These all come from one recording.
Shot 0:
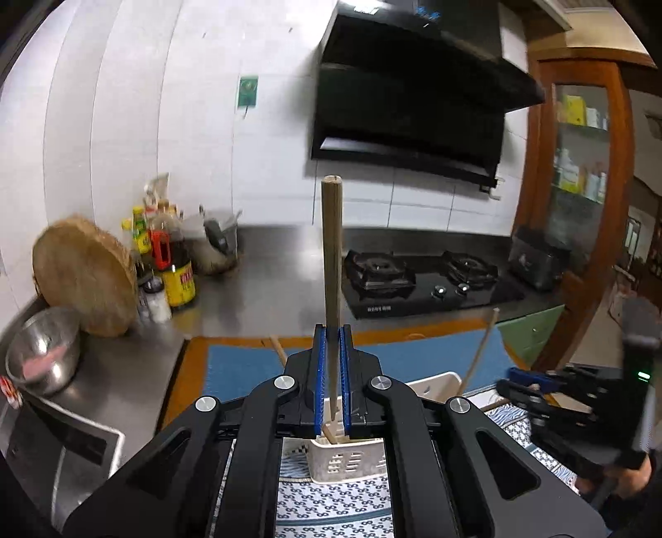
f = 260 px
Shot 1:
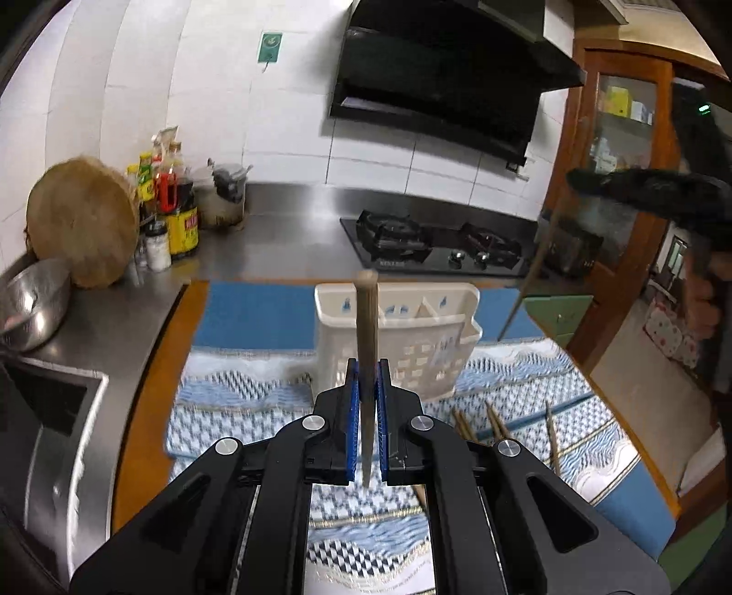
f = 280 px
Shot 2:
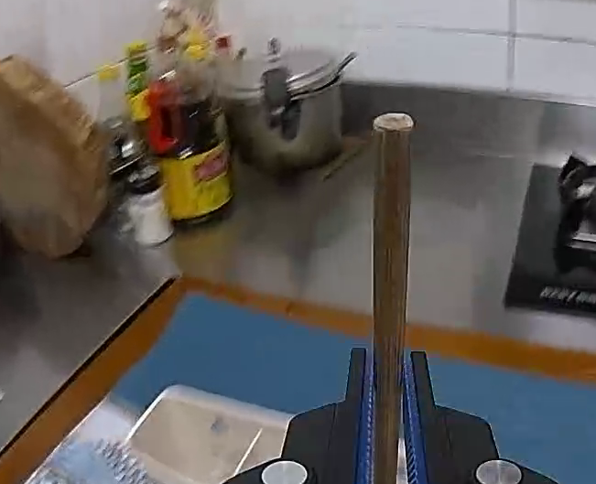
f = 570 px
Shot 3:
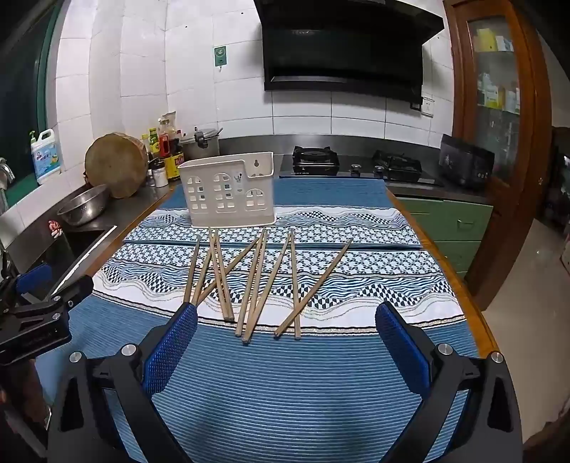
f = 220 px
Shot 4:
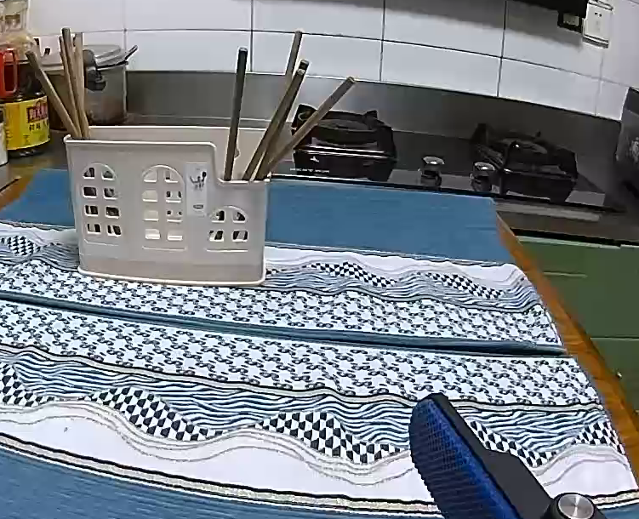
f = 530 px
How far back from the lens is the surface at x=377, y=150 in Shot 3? ~102.1 cm
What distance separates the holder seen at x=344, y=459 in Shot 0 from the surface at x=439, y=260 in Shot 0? ~101.6 cm
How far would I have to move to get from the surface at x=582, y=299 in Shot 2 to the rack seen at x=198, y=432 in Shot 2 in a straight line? ~49.3 cm
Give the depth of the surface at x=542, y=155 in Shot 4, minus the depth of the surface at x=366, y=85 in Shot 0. 33.8 cm
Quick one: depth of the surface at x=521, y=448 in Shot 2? ~42.6 cm
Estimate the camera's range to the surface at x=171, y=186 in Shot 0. ~83.7 cm
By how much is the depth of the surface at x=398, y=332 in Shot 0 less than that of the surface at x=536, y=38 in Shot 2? 27.6 cm
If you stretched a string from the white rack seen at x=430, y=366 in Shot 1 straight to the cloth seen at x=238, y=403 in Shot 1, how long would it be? ~23.1 cm
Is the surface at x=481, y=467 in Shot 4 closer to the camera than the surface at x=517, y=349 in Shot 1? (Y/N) Y
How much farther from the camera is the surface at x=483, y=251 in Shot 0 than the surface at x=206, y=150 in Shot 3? 21.7 cm
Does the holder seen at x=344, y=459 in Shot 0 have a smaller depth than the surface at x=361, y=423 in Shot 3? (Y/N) N
